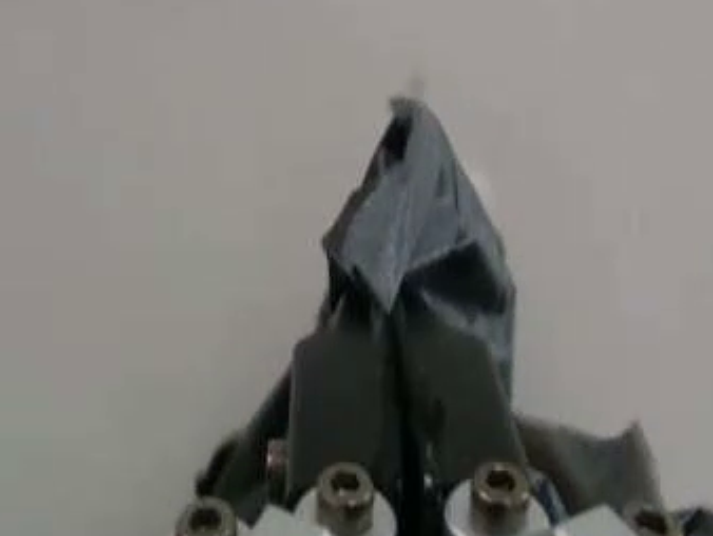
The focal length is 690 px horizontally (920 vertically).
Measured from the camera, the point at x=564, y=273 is 541 millimeters away.
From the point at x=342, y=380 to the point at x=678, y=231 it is 540 millimeters.
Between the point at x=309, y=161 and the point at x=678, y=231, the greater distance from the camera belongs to the point at x=678, y=231.
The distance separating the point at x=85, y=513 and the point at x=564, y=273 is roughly 371 millimeters.
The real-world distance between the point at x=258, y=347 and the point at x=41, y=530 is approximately 161 millimeters.
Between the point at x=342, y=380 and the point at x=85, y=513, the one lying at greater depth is the point at x=85, y=513.
